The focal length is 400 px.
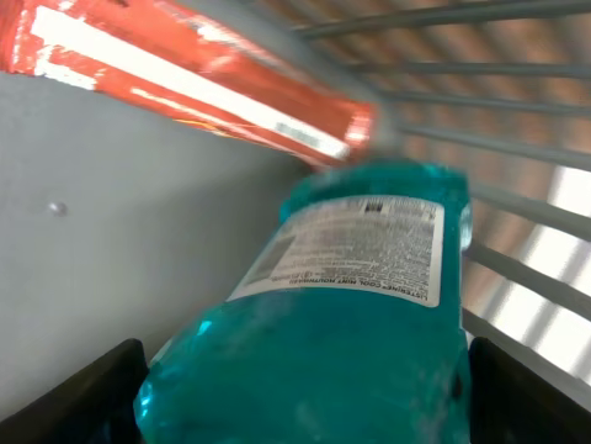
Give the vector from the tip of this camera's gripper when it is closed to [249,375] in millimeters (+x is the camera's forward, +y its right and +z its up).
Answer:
(-27, -6, 8)

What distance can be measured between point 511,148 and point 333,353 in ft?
0.591

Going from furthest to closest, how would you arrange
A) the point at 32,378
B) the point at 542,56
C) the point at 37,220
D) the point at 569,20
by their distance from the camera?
the point at 32,378
the point at 37,220
the point at 542,56
the point at 569,20

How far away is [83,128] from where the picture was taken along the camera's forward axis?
0.558 feet

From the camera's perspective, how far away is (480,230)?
0.221m

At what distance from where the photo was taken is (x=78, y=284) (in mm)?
192

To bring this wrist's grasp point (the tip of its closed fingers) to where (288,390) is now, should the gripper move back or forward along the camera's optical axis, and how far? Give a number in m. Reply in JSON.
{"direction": "back", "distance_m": 0.030}

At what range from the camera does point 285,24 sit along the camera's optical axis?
0.633ft

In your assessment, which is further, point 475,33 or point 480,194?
point 480,194

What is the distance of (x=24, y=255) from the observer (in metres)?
0.176

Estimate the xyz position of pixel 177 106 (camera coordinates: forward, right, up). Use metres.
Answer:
(0.168, -0.050, 0.049)

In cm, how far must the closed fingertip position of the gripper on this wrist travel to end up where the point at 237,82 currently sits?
12.7

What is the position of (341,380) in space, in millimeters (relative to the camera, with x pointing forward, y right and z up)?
(66, 8, -26)

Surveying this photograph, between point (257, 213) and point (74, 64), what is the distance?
0.117m

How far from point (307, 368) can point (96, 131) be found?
0.499 ft

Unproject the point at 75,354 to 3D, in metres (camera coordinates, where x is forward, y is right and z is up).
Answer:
(0.203, -0.113, -0.068)

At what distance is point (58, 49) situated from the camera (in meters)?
0.140

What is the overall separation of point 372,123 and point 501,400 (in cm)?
19.3

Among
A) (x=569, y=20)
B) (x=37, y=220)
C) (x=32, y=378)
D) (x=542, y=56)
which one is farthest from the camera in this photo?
(x=32, y=378)

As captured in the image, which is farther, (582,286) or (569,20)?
(582,286)

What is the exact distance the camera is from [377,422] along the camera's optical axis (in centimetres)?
6.3

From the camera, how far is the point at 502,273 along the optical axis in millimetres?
211

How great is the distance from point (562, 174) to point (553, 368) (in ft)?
0.302

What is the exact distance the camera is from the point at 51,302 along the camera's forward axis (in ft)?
0.619

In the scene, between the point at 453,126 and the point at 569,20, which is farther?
the point at 453,126

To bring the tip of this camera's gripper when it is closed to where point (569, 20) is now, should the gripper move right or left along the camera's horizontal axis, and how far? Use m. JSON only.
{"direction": "right", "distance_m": 0.087}
